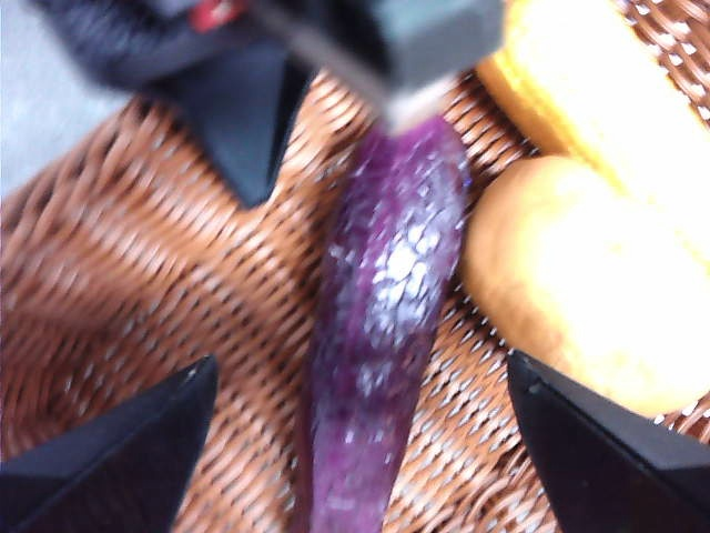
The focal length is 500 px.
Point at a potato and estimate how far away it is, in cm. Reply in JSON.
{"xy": [585, 282], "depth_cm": 12.9}
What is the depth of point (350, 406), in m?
0.125
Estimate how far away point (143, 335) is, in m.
0.160
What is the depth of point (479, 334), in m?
0.170
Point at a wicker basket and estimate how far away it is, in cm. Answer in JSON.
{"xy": [139, 272], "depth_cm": 16.0}
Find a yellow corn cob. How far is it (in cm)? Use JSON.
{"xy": [582, 88], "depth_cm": 14.9}
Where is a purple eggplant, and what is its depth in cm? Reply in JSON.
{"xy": [391, 258], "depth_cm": 12.9}
